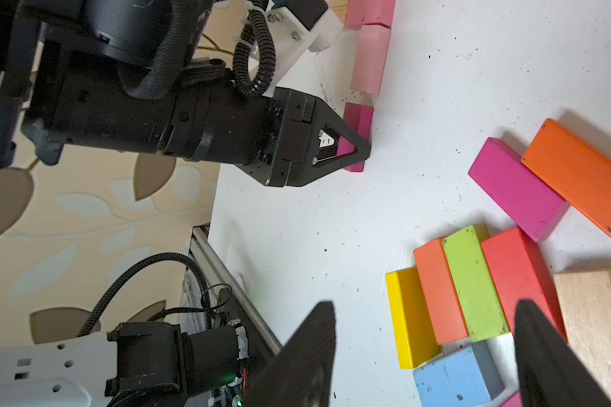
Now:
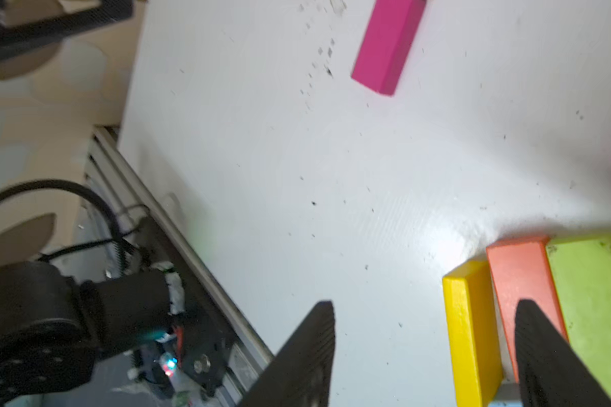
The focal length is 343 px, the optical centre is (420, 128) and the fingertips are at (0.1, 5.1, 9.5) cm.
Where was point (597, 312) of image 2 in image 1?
[471, 278]
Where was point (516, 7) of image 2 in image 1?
[419, 92]
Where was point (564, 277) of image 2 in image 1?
[452, 258]
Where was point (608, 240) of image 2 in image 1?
[469, 227]
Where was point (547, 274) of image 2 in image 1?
[444, 259]
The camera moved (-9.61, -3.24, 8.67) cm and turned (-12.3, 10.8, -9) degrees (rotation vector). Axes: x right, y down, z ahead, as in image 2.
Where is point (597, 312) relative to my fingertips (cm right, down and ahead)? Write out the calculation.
In image 1: (471, 278)
Lens distortion: small
With the camera's turn undone = (471, 278) rotated by (12.3, -10.8, 9) degrees = (388, 197)
Shift in x = 388 - 597 = -209 px
Pixels from centre = 388 - 420 = -32 px
Depth = (focal length * move right - pixels from centre * move ahead) / shift = (343 * (-9.61) - (-32) * 8.67) / (-209) = (-3296.23 - (-277.44)) / (-209) = -3018.79 / (-209) = 14.4 cm
Right of the camera ~ 7.4 cm
Down from the camera ~ 7.2 cm
From the fingertips = (right, down, depth) - fingertips = (7.4, 7.2, 14.4) - (0.1, 5.1, 9.5) = (7.3, 2.1, 4.9) cm
Between the fingers? no
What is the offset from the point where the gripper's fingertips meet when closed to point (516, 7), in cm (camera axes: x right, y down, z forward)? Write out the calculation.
In image 1: (419, 92)
Lens distortion: small
With the camera's turn undone = (419, 92) rotated by (12.3, -10.8, 9) degrees = (364, 8)
Shift in x = 364 - 516 = -152 px
Pixels from centre = 364 - 420 = -56 px
Depth = (focal length * move right - pixels from centre * move ahead) / shift = (343 * (-9.61) - (-56) * 8.67) / (-152) = (-3296.23 - (-485.52)) / (-152) = -2810.71 / (-152) = 18.5 cm
Right of the camera ~ 5.1 cm
Down from the camera ~ -6.1 cm
From the fingertips = (right, down, depth) - fingertips = (5.1, -6.1, 18.5) - (0.1, 5.1, 9.5) = (5.0, -11.2, 9.0) cm
Between the fingers? no
